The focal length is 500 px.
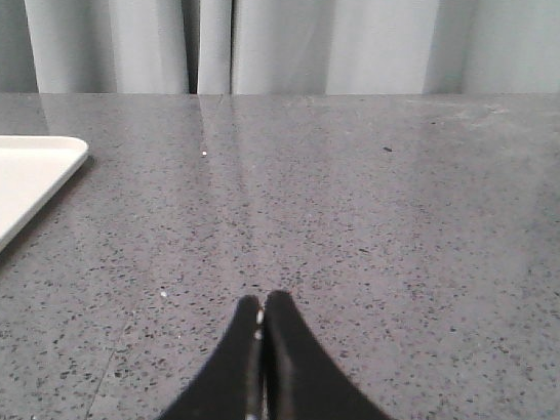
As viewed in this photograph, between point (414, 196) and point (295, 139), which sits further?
point (295, 139)

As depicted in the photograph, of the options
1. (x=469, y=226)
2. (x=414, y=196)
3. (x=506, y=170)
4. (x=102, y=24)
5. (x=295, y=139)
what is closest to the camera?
(x=469, y=226)

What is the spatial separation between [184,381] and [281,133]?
1.033ft

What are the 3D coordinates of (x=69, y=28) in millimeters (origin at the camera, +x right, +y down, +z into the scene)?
(-253, -218, 594)

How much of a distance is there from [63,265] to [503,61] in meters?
0.57

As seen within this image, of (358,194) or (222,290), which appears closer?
(222,290)

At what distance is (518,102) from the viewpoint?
1.912ft

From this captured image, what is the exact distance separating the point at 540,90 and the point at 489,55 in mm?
74

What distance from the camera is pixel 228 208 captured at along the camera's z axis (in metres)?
0.34

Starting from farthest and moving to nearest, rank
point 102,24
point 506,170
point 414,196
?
point 102,24 → point 506,170 → point 414,196

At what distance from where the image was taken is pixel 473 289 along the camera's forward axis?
268mm

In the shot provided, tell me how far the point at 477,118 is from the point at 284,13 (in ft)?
0.81

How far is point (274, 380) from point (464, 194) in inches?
12.33

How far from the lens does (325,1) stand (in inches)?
23.67

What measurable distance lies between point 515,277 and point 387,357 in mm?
100

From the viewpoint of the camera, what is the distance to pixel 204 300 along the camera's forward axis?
0.837ft

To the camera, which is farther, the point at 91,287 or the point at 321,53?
the point at 321,53

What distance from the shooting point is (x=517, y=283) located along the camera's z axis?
273mm

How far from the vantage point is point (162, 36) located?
1.910 ft

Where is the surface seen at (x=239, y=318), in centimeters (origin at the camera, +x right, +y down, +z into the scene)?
(-0.8, 2.1, 10.0)

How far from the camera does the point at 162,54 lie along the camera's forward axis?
593mm

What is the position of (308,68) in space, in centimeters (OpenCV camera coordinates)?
(3.6, -17.9, 63.4)

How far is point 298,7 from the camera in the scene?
0.59 metres
